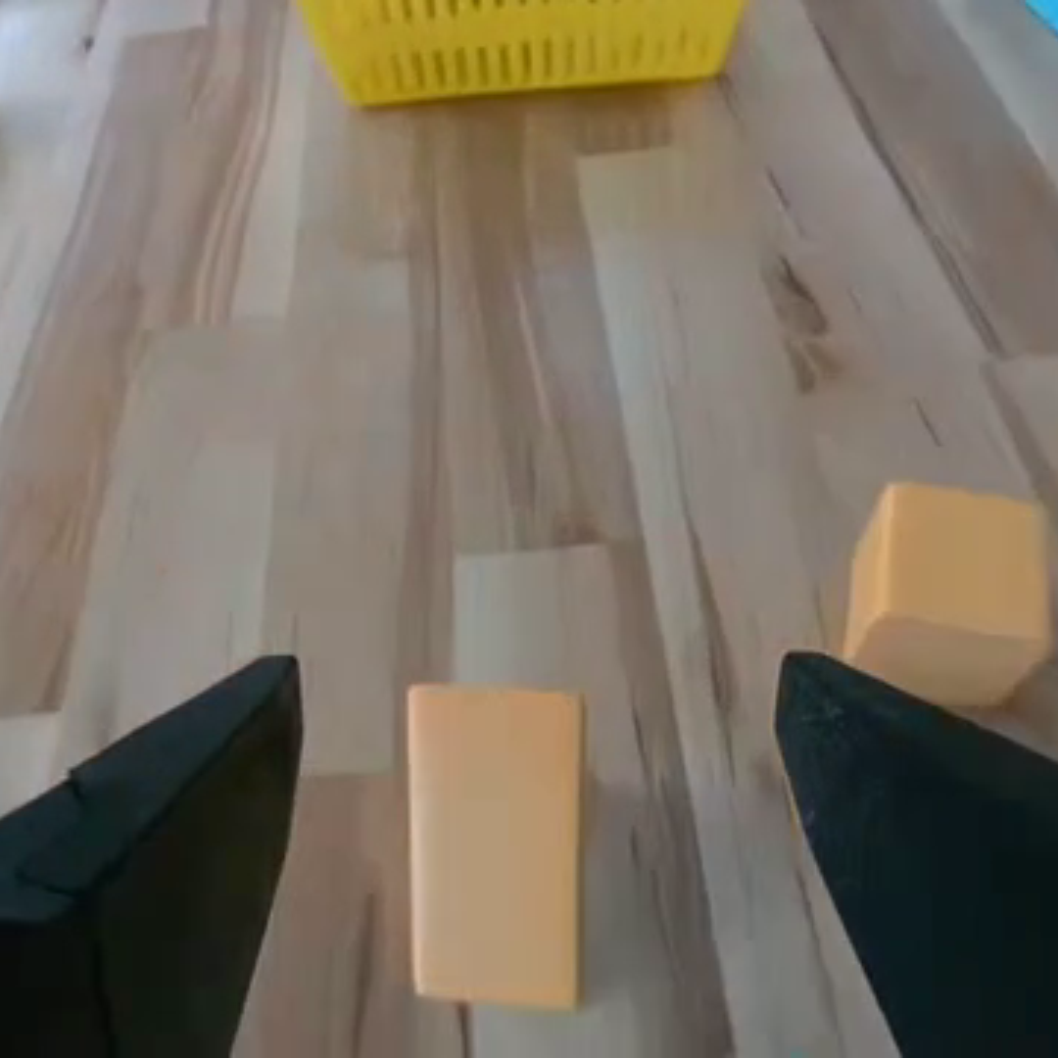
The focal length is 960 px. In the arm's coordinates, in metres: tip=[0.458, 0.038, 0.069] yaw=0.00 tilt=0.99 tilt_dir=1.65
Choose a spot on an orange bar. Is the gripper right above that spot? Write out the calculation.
Orange bar: pixel (492, 841)
Spot straight below the gripper: (574, 852)
Error right in the picture: about -0.013 m
Error up in the picture: about 0.003 m
Picture right, in the arm's axes = (cos(yaw), sin(yaw)) = (cos(0.00), sin(0.00)) = (1.000, 0.000)
Picture up, in the arm's axes = (-sin(yaw), cos(yaw)) = (0.000, 1.000)
Move = error right * picture right + error up * picture up = -0.013 * (1.000, 0.000) + 0.003 * (0.000, 1.000) = (-0.013, 0.003) m
New position = tip + move = (0.458, 0.038) + (-0.013, 0.003) = (0.445, 0.041) m
Distance to move = sqrt((-0.013)^2 + 0.003^2) = 0.013 m
Lined up (within 0.02 m)? 0.013 < 0.02, so yes
